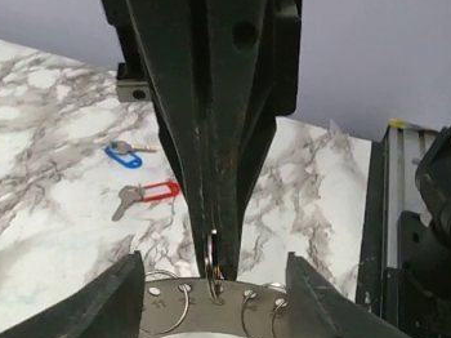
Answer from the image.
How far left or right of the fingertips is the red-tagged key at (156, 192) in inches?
2.9 in left
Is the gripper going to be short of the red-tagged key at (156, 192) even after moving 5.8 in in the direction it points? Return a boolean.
true
